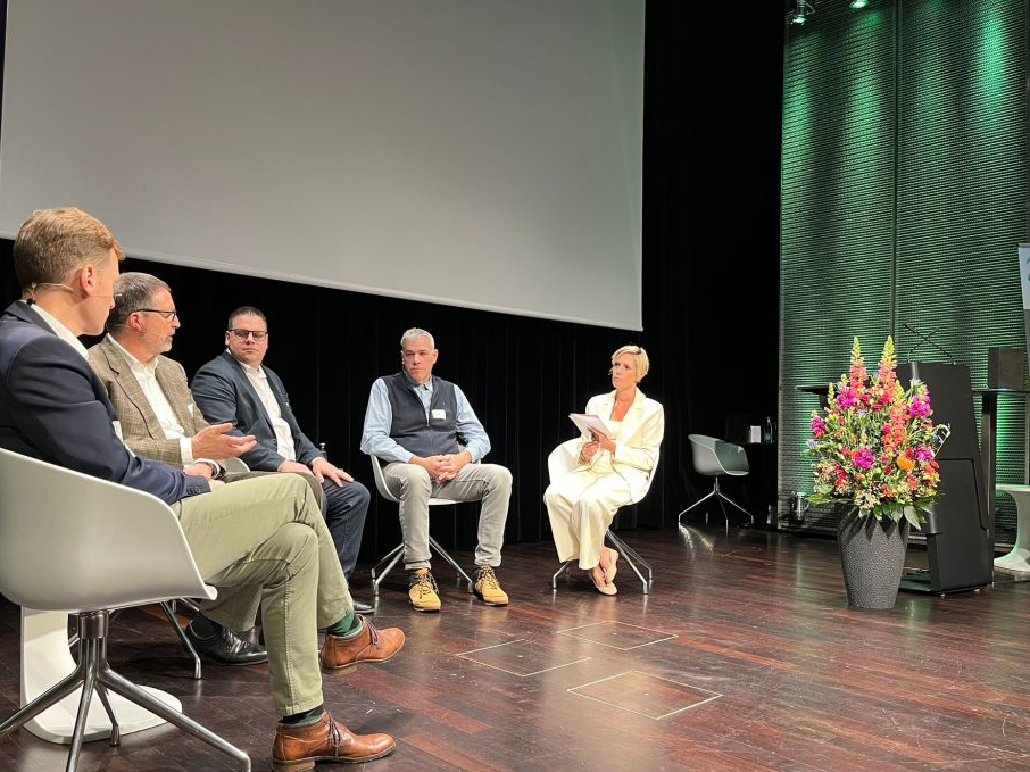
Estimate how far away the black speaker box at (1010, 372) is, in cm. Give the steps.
Endpoints: (1007, 346), (1007, 390)
Real size: about 24.6 cm
Apparent size = 390 - 346 = 44 px
Focal length: about 890 px
Distance = focal length * real size / apparent size = 890 * 24.6 / 44 = 497.6 cm
